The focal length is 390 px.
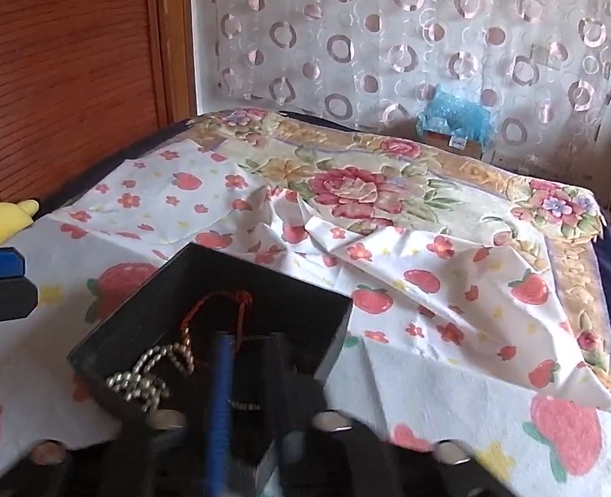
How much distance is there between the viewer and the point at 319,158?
118.9 cm

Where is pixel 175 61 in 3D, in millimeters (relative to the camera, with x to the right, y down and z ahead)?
(-696, -1053, 1891)

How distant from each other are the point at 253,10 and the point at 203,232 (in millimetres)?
1590

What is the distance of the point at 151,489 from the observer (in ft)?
0.182

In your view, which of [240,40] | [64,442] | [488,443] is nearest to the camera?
[64,442]

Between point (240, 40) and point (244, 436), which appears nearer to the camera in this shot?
point (244, 436)

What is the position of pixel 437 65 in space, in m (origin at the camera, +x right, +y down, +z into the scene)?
(0.679, -0.890, 1.682)

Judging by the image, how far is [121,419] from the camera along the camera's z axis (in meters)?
0.203

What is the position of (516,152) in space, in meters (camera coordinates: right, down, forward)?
(1.085, -0.475, 1.709)

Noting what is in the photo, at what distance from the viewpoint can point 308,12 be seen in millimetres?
1717

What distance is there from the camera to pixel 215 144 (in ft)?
3.705

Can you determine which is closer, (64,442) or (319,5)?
(64,442)

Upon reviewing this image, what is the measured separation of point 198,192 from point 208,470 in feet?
3.000

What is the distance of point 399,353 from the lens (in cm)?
27.7

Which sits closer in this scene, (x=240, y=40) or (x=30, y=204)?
(x=30, y=204)

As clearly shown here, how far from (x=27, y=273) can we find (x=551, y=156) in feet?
6.871

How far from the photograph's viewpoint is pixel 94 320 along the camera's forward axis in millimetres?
278

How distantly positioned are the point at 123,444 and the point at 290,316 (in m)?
0.198

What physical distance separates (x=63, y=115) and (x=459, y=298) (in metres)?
1.056

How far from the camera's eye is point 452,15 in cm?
150.3

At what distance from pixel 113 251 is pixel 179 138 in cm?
86.9

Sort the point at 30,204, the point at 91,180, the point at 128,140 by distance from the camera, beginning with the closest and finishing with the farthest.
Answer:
the point at 30,204, the point at 91,180, the point at 128,140

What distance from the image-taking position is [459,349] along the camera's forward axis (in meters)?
0.609
